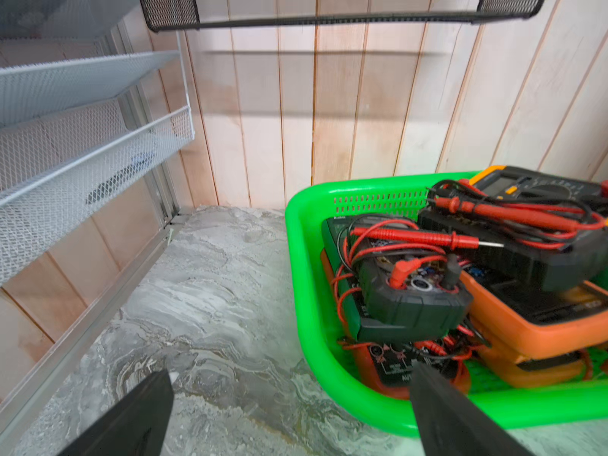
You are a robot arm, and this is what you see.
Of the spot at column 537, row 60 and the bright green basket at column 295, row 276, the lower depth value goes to the bright green basket at column 295, row 276.
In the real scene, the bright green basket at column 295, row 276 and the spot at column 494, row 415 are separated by 6 inches, point to point.
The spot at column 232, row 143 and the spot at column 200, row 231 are 6 inches apart.
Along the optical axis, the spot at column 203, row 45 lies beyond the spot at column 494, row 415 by 9 inches.
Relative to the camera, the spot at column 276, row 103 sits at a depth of 16 inches.
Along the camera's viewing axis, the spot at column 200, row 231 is 17 inches out.
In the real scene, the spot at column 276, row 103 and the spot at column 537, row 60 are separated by 14 inches, point to point.
